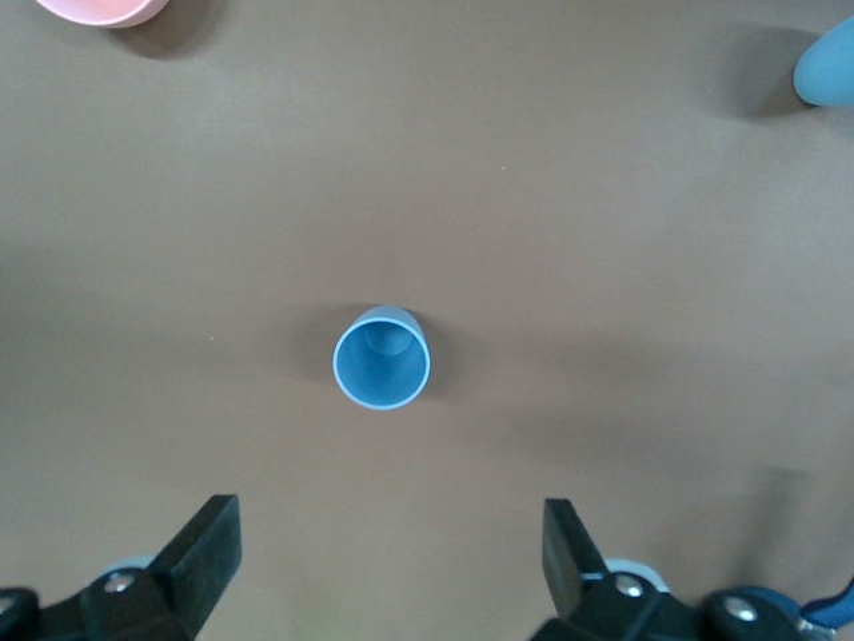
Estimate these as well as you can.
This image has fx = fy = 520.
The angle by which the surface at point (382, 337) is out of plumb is 86°.
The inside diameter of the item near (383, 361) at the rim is 0.074 m.
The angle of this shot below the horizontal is 76°.
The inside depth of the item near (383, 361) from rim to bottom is 0.101 m.
